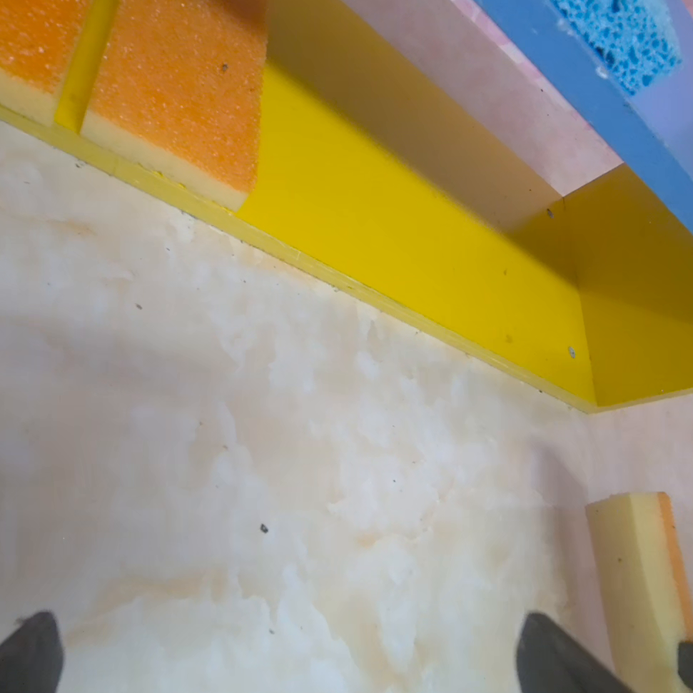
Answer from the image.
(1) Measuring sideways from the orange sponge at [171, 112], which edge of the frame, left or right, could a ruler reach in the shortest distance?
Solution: left
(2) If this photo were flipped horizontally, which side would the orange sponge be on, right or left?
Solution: right
